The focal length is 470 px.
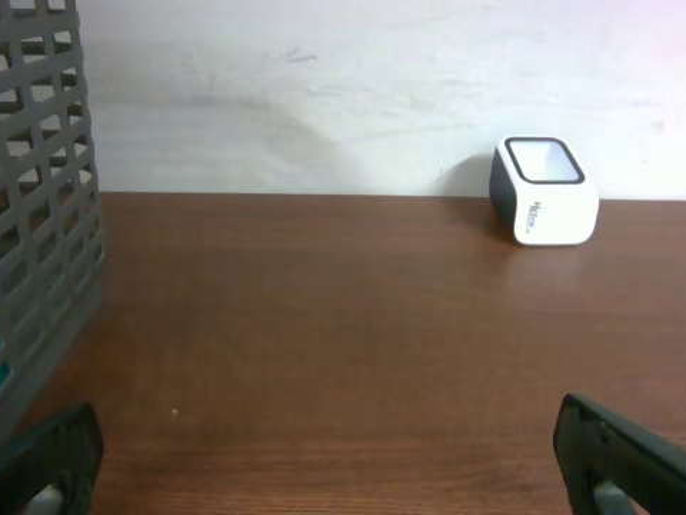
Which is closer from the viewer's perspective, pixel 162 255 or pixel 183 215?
pixel 162 255

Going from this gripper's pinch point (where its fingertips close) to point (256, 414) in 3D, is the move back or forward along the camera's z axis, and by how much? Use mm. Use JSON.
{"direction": "forward", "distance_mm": 213}

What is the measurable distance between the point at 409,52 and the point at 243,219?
0.917 ft

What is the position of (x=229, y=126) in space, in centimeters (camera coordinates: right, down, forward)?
(-14.6, -16.8, 59.2)

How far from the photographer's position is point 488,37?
1.771 ft

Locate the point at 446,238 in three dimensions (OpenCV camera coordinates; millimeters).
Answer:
(118, -22, 532)

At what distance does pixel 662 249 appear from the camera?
1.705 feet

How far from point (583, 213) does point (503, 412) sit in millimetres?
281

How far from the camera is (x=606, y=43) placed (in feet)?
1.787

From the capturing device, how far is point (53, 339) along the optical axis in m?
0.319

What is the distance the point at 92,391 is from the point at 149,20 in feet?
1.395

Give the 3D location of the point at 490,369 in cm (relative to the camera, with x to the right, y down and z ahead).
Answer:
(11.1, 8.5, 35.1)

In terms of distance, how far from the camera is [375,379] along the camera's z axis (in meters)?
0.338

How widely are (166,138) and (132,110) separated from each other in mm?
51

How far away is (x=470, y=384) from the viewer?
0.339 metres

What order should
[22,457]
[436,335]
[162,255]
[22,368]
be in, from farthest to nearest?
[162,255] > [436,335] > [22,368] > [22,457]

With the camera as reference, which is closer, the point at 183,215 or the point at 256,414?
the point at 256,414

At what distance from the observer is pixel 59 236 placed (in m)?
0.298

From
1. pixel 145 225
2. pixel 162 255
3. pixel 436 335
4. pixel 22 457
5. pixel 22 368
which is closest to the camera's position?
pixel 22 457

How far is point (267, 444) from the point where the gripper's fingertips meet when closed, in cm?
21.4

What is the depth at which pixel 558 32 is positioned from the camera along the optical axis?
538 mm

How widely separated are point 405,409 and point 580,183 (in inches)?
13.34

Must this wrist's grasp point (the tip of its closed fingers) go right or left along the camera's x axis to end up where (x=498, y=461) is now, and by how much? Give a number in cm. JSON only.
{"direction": "right", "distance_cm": 9.7}

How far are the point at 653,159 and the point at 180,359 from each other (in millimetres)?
635

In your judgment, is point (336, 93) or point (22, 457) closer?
point (22, 457)

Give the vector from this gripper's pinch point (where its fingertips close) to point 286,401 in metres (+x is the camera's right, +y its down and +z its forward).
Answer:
(-0.036, 0.065, 0.223)

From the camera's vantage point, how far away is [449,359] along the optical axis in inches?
14.12
